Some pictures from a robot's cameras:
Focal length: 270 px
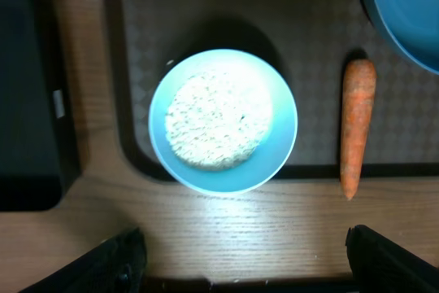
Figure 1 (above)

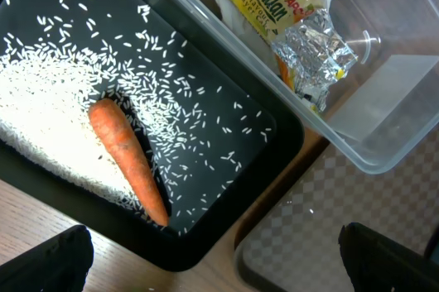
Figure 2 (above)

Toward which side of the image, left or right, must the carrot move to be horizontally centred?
right
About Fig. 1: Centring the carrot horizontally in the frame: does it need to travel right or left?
left
